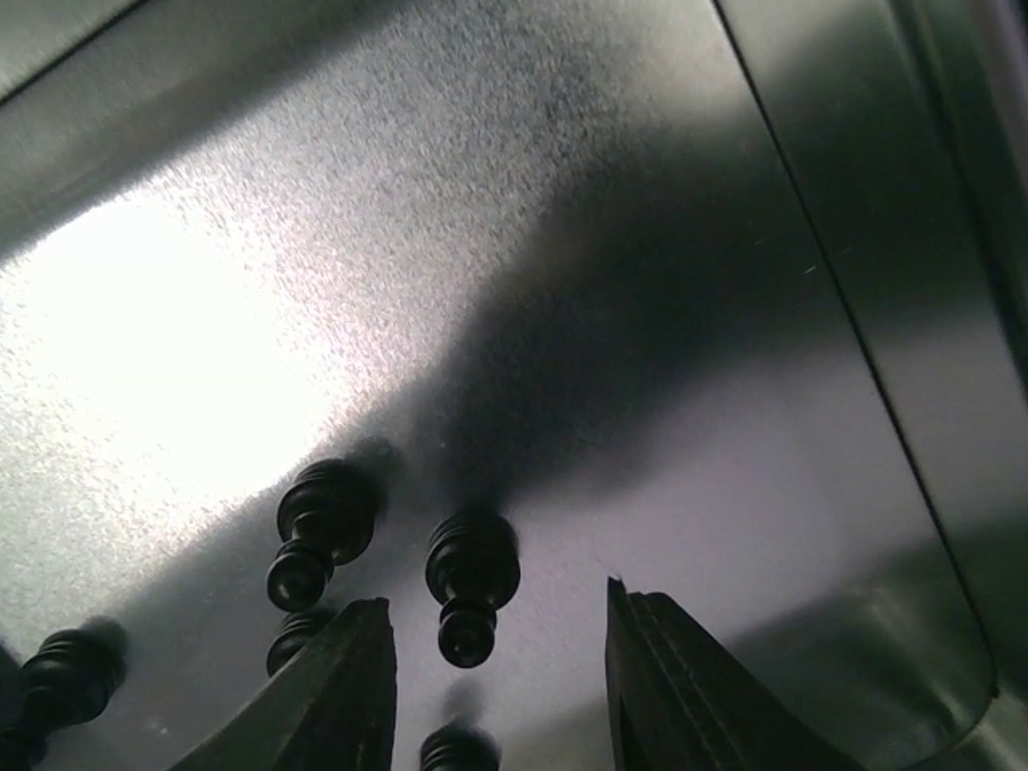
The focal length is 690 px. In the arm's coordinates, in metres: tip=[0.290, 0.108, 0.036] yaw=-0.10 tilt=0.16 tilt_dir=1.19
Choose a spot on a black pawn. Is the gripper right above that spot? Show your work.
Black pawn: at (471, 558)
Spot straight below the gripper: (510, 563)
Offset right in the picture ≈ -0.006 m
Offset up in the picture ≈ 0.001 m
Picture right, in the arm's axes = (cos(yaw), sin(yaw)) = (cos(-0.10), sin(-0.10)) = (0.995, -0.100)
Picture up, in the arm's axes = (-sin(yaw), cos(yaw)) = (0.100, 0.995)
Move = offset right × picture right + offset up × picture up = -0.006 × (0.995, -0.100) + 0.001 × (0.100, 0.995) = (-0.006, 0.002) m
Goal = tip + move = (0.290, 0.108) + (-0.006, 0.002) = (0.284, 0.110) m
Length of the move = √((-0.006)² + 0.002²) = 0.006 m
Lined up (within 0.02 m)? 0.006 < 0.02, so yes
